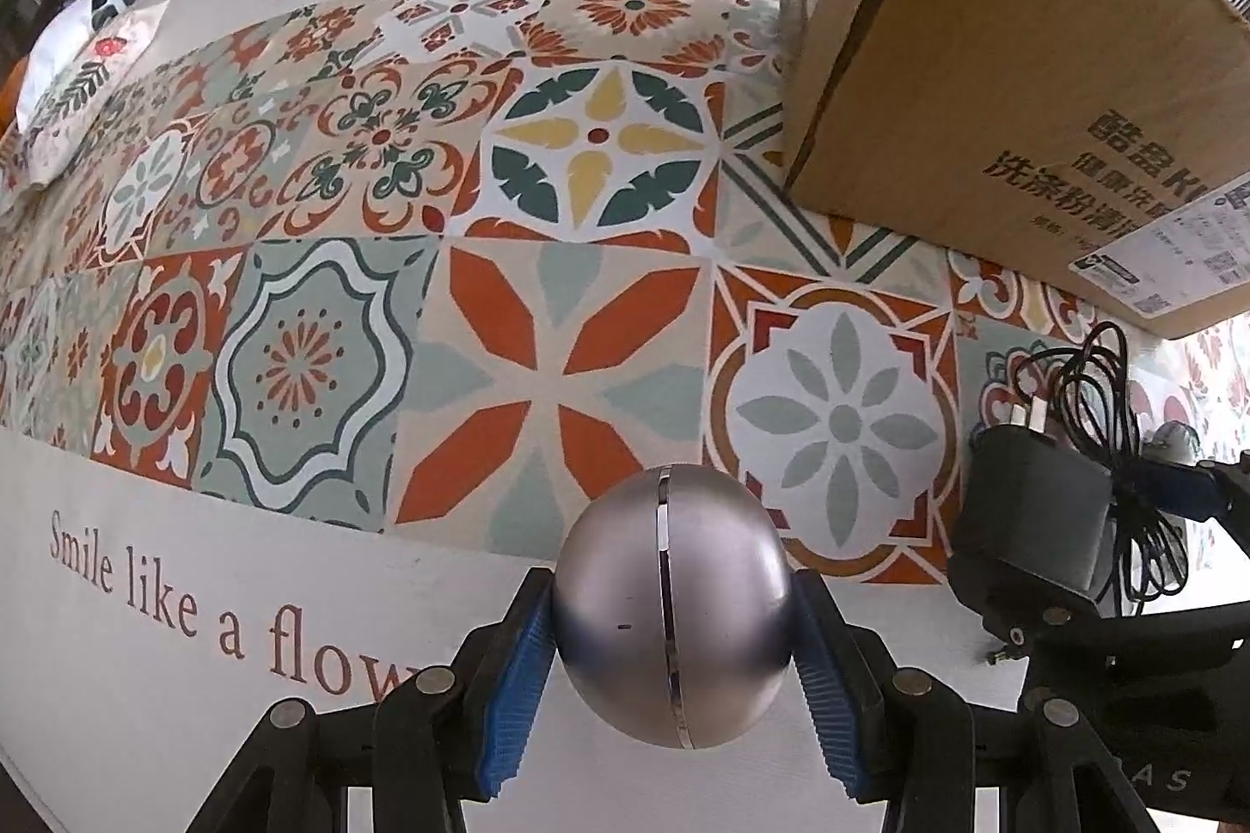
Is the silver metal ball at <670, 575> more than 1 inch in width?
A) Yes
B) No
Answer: A
